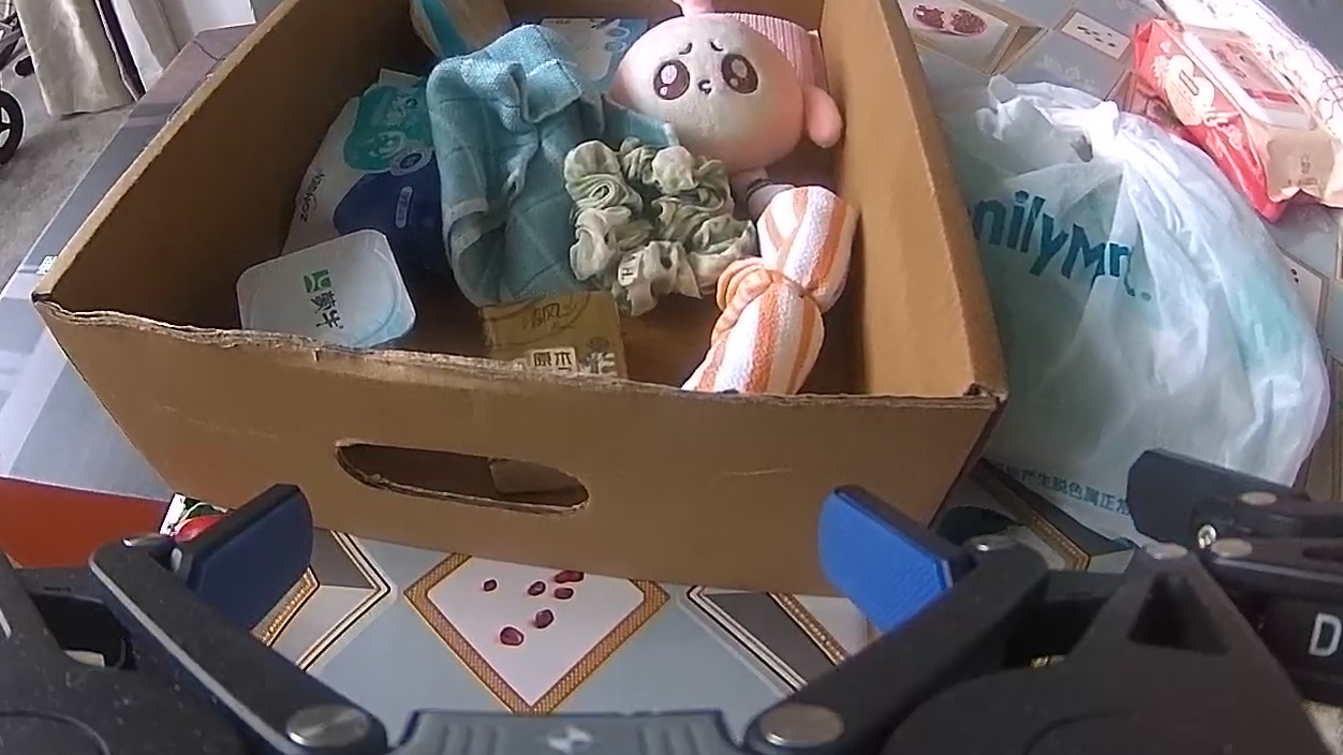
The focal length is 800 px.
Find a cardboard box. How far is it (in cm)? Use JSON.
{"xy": [698, 486], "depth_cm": 21.6}
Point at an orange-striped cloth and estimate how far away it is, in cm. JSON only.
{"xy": [764, 345], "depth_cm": 27.5}
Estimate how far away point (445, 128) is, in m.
0.36
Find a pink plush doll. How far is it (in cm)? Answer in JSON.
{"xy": [705, 75], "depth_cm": 36.9}
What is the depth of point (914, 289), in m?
0.24
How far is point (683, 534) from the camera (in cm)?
23.9
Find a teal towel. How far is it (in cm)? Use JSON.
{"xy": [507, 108], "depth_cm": 36.7}
